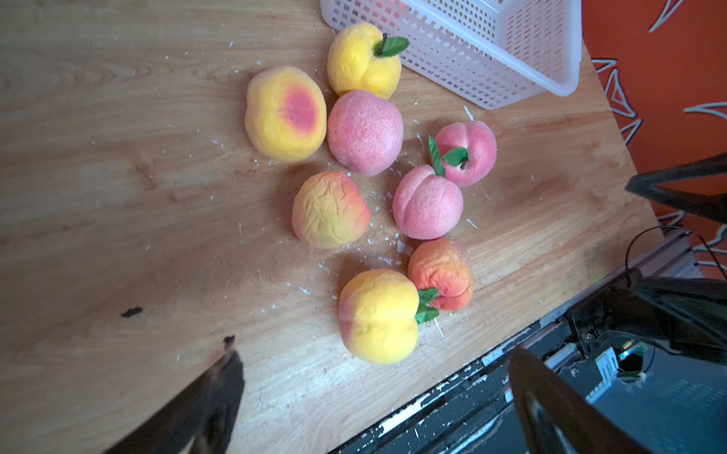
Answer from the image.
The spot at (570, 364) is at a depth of 13.8 in.
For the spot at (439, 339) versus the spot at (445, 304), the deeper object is the spot at (439, 339).
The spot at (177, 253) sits 9.0 in from the camera.
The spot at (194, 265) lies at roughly 9.1 in from the camera.
